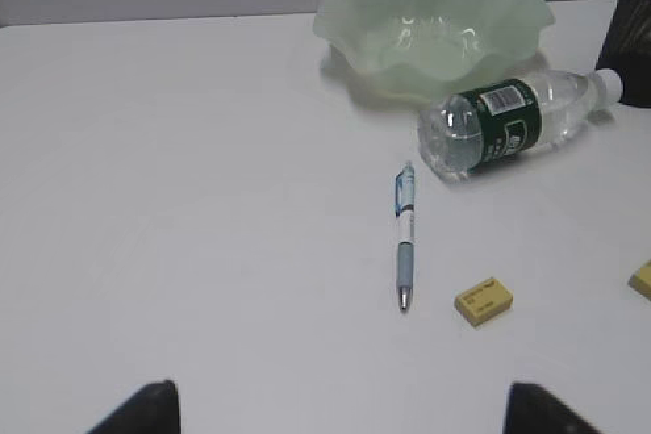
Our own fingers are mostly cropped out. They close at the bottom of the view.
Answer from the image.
Q1. How far ahead along the tool axis is the pen located at x=405, y=183 from the TCP?
A1. Looking down the gripper's axis, the fingertips are behind the pen located at x=405, y=183 by 0.387 m.

Q2. How far ahead along the tool axis is the yellow eraser located at x=487, y=299 from the TCP?
A2. Looking down the gripper's axis, the fingertips are behind the yellow eraser located at x=487, y=299 by 0.281 m.

Q3. How far ahead along the tool axis is the bottle located at x=487, y=124 from the TCP?
A3. Looking down the gripper's axis, the fingertips are behind the bottle located at x=487, y=124 by 0.388 m.

Q4. Tell me the sideways offset of the pen located at x=405, y=183 relative to the end effector.
A4. The lateral offset of the pen located at x=405, y=183 from the gripper fingertips is 0.058 m to the right.

Q5. Relative to the TCP, is the bottle located at x=487, y=124 off to the right?
A5. Yes.

Q6. For alignment with the yellow eraser located at x=487, y=299, what lateral step should the arm take?
A6. Laterally, the yellow eraser located at x=487, y=299 lies away from the gripper tips by 0.101 m to the right.

